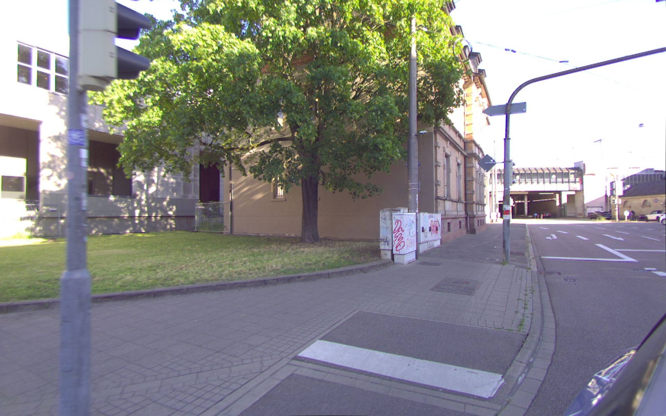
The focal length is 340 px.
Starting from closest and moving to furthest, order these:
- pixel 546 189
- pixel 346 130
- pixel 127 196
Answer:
pixel 346 130 → pixel 127 196 → pixel 546 189

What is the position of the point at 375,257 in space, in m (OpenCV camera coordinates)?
(1.35, 1.47, 9.86)

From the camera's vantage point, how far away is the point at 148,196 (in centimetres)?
2445

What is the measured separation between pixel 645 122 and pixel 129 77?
44866 millimetres

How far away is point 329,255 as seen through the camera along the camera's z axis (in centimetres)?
998

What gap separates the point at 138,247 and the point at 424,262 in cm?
1016

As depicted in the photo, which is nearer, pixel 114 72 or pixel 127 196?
pixel 114 72

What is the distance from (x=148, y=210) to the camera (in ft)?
80.1

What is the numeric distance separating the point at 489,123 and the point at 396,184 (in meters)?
22.6

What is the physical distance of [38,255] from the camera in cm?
1068

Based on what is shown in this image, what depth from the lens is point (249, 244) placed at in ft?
43.0

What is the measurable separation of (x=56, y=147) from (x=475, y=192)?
1003 inches

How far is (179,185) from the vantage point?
26586 millimetres

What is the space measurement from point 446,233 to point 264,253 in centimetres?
925

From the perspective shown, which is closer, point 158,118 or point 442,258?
point 442,258

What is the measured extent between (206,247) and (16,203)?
17.5 m

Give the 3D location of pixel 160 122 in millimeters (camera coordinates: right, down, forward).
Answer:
(-6616, -3075, 13544)

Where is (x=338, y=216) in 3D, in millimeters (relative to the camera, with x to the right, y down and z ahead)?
(536, 638, 17960)

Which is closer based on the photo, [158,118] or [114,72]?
[114,72]

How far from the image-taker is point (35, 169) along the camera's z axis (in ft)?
73.2

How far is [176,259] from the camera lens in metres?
9.38

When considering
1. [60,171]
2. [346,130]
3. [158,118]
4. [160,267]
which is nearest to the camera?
[160,267]

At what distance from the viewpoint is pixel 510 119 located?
1048 centimetres
